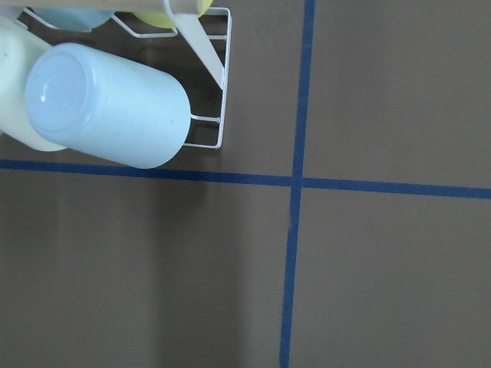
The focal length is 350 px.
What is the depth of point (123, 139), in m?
0.214
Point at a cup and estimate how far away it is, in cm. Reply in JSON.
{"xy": [104, 105], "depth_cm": 19.2}
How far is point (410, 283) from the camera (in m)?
0.336
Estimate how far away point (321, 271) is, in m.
0.344
